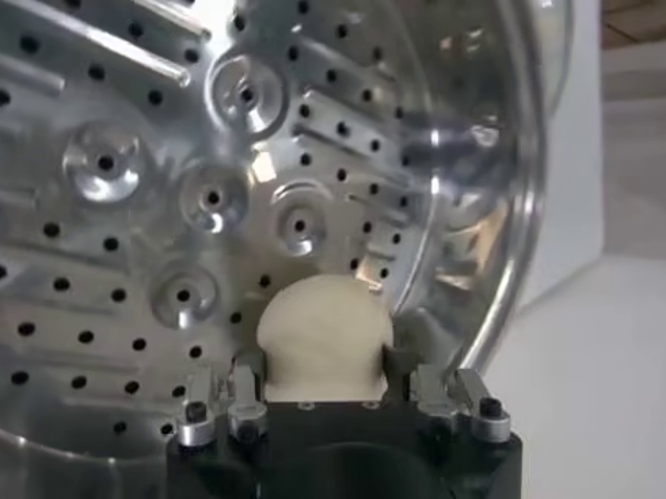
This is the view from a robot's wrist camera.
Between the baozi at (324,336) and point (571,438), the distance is 35.7cm.
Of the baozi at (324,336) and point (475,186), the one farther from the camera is point (475,186).
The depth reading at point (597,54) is 57.2cm.
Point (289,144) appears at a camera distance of 23.5cm.
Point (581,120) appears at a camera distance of 58.1cm.
